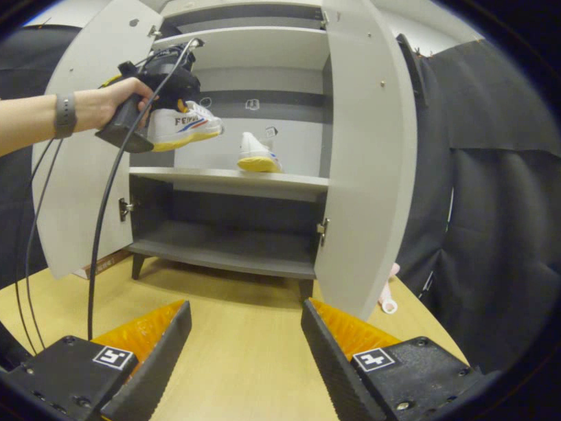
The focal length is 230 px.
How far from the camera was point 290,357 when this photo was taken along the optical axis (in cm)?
30.9

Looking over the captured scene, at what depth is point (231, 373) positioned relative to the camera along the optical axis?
0.252 metres

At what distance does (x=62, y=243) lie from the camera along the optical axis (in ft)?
0.777

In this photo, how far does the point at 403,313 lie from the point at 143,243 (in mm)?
700

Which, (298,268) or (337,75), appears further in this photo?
(298,268)

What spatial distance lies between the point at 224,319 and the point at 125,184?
41.9 centimetres

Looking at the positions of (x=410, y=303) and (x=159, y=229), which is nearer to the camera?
(x=410, y=303)

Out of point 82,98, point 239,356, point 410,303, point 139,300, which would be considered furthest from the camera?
point 410,303

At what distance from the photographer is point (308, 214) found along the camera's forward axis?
2.295 ft

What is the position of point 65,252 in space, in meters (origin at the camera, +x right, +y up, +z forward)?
(-0.380, -0.082, 0.243)

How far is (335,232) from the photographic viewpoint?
341mm

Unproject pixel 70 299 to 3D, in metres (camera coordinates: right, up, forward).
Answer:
(-0.497, -0.246, 0.299)

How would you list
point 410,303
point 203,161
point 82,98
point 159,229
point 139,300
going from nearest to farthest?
point 82,98 < point 139,300 < point 410,303 < point 159,229 < point 203,161

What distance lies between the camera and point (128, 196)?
43.6 centimetres

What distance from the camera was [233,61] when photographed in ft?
1.860

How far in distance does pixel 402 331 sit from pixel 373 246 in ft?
1.240

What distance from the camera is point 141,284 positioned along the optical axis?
460 mm

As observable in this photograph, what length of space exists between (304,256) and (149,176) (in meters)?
0.454

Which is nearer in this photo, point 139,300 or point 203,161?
point 139,300

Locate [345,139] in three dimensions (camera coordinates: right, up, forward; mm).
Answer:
(104, 125, 320)

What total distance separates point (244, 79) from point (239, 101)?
0.349 feet

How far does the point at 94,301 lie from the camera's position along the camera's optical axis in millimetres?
333

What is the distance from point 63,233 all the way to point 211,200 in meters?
0.494
